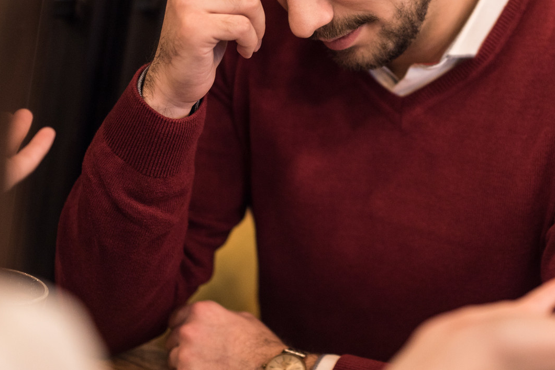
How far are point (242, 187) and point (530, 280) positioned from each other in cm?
45

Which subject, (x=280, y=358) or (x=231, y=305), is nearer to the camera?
(x=280, y=358)

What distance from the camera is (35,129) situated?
1.51 metres

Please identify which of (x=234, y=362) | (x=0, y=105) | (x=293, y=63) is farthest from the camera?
(x=293, y=63)

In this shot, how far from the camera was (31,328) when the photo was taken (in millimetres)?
613

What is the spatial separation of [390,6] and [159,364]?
545 mm

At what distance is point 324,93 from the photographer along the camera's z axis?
1.44 meters

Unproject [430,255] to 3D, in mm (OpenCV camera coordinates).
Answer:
(207, 96, 1359)

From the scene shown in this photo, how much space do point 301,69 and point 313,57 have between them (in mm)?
26

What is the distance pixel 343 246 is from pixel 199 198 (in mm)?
232

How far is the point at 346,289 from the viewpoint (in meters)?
1.42

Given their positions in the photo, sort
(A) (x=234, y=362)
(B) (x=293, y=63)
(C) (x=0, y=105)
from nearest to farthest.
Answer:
(C) (x=0, y=105) → (A) (x=234, y=362) → (B) (x=293, y=63)

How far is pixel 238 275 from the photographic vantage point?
1.62 m

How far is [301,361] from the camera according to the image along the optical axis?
1.21m

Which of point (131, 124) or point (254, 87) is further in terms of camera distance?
point (254, 87)

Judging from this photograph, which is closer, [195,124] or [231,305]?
[195,124]

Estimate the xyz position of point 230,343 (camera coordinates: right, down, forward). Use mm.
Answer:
(-56, 192, 1242)

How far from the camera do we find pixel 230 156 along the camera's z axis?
1.51m

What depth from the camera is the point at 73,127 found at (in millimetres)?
1539

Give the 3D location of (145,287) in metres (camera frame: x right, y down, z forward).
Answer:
(-0.16, 0.13, 1.29)

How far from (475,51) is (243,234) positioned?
0.50m

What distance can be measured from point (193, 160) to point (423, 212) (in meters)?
0.32

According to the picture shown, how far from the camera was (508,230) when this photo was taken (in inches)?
52.1
